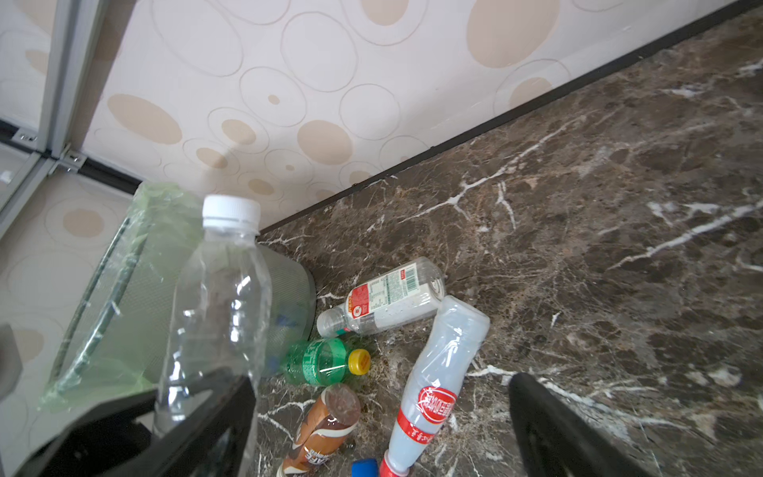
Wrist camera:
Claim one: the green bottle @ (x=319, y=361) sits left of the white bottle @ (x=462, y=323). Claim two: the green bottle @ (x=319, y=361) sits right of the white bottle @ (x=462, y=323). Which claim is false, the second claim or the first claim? The second claim
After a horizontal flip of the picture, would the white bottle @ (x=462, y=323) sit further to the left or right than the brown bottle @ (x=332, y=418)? Left
